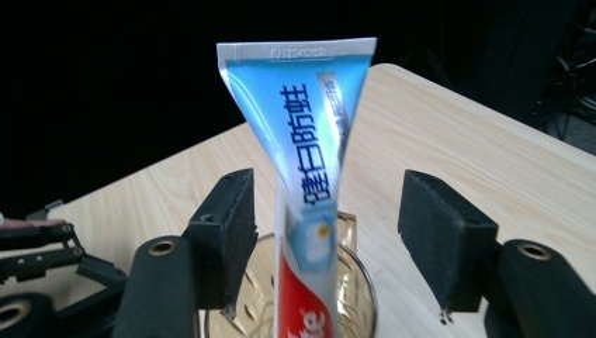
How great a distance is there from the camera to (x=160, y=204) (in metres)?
0.34

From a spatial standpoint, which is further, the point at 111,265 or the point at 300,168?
the point at 111,265

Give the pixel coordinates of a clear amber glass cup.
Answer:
(361, 275)

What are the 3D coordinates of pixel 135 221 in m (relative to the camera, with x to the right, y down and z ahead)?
(-0.173, 0.057, 0.324)

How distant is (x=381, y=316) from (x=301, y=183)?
0.572ft

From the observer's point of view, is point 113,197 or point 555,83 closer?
point 113,197

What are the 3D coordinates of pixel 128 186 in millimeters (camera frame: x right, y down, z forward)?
(-204, 22, 368)

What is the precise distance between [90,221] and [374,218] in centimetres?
30.5

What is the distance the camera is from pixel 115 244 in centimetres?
30.6

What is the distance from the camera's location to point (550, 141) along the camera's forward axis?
1.011 ft

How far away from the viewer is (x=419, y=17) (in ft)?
3.60

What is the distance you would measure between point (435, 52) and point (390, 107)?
95.1cm

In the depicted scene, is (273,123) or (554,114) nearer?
(273,123)

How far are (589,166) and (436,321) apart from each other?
0.21 meters

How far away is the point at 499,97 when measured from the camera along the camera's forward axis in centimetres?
112.5

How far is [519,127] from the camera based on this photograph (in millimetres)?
329

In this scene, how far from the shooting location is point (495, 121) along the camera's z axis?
0.34 meters

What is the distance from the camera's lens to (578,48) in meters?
1.08
